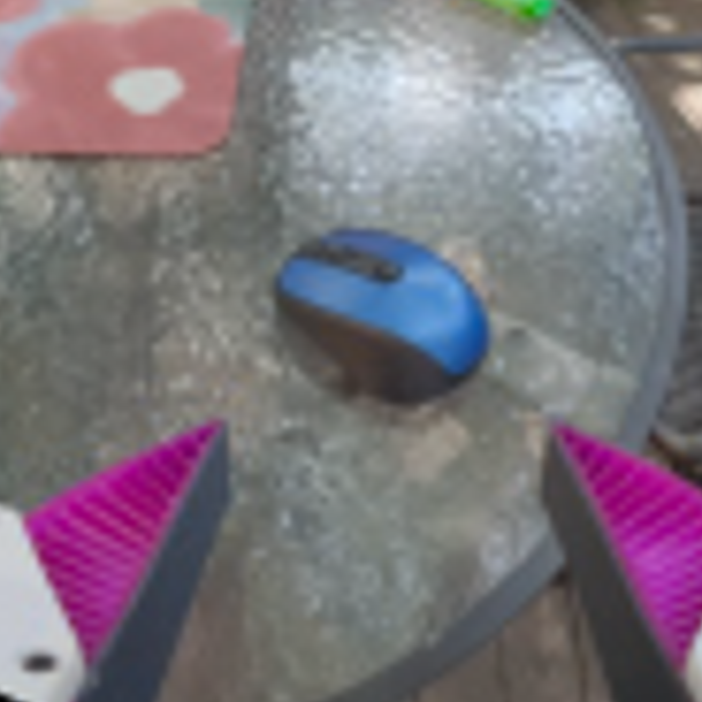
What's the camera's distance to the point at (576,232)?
0.330 m

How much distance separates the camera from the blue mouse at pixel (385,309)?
0.258 m

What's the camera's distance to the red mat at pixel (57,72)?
0.369 m

